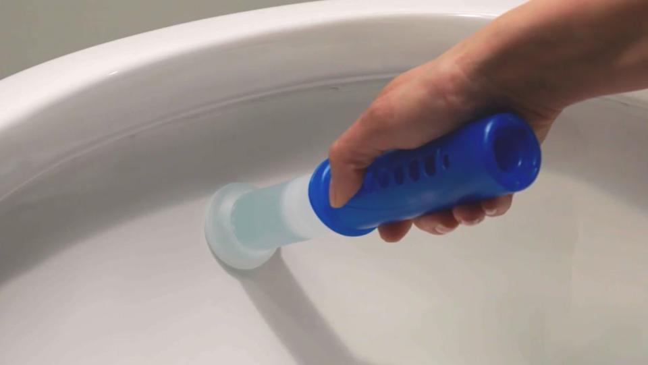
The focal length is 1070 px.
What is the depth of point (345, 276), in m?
0.690
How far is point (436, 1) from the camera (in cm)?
64.8
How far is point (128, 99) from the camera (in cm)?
57.1
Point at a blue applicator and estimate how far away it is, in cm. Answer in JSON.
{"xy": [381, 191], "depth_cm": 51.7}
